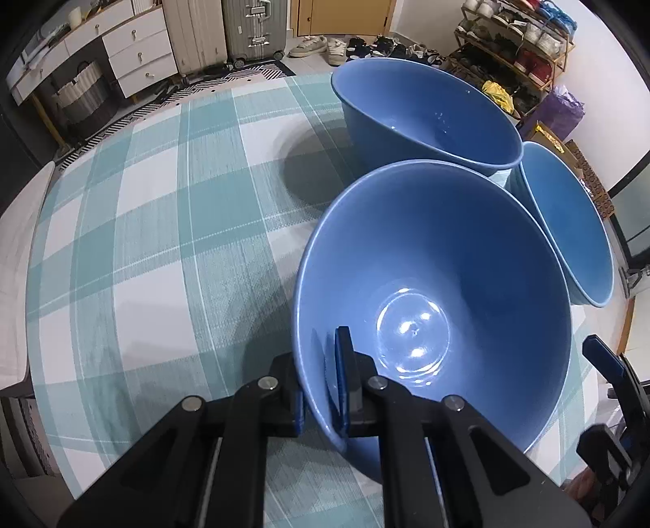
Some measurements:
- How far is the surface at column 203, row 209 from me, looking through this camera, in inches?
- 8 in
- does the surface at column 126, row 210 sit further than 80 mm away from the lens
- Yes
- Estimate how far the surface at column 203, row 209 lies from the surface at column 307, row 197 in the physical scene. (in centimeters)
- 9 cm
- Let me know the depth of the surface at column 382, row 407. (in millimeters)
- 68 mm
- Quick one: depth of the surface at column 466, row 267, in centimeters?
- 16 cm
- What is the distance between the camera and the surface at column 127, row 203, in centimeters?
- 19 cm
